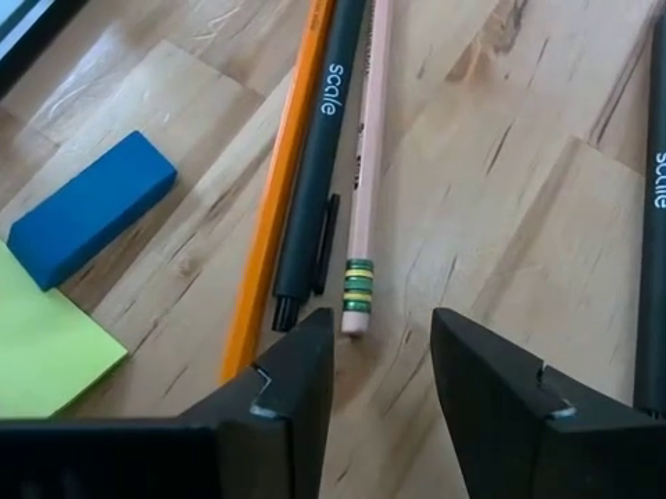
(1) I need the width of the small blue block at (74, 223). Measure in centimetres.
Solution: Close to 2.1 centimetres.
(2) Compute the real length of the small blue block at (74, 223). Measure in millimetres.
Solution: My estimate is 49 millimetres.
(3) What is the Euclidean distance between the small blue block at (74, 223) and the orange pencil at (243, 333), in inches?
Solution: roughly 2.3 inches
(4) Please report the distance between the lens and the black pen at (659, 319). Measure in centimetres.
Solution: 11.7 centimetres or so.
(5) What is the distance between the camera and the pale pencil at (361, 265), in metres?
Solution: Approximately 0.124 metres.
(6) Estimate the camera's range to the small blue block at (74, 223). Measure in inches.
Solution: That's 4.9 inches.
